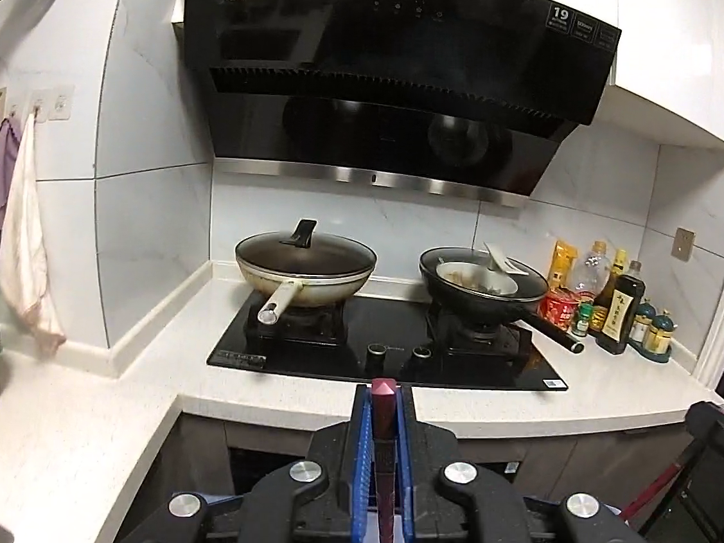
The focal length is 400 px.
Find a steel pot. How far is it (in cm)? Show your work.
Location: (302, 267)
Opposite edges: (296, 227), (322, 306)
Span in pixels = sqrt((322 - 296)^2 + (306 - 227)^2) = 83 px
Physical span ≈ 17.5 cm
Distance = focal length * physical span / span in pixels = 400 * 17.5 / 83 = 84.3 cm
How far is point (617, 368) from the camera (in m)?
0.914
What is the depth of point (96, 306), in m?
0.553
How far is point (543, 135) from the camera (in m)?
0.881
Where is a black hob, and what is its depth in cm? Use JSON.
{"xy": [462, 351], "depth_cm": 88.5}
